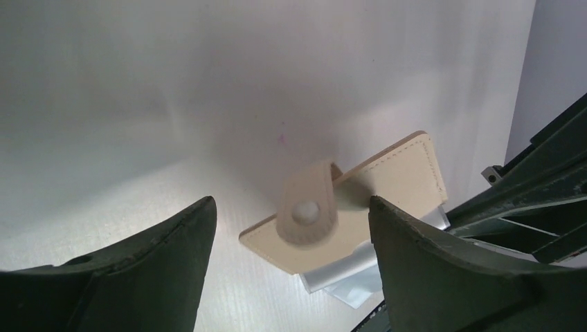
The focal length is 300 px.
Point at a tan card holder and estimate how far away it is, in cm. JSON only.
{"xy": [300, 245], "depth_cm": 13.5}
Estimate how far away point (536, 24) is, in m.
0.550
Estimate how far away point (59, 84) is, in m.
0.127
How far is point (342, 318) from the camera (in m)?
0.332
